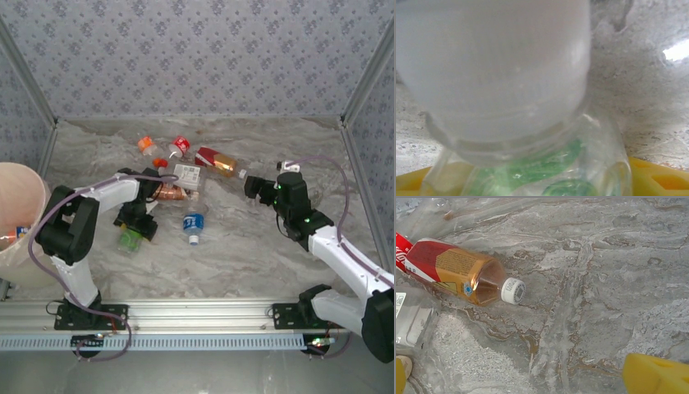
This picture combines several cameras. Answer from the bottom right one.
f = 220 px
The left-right offset of the red-gold bottle at (456,273) with respect to the end effector is 0.07 m to the left.
The approach-axis offset between the TCP and the red-gold bottle at (456,273) is 0.19 m.
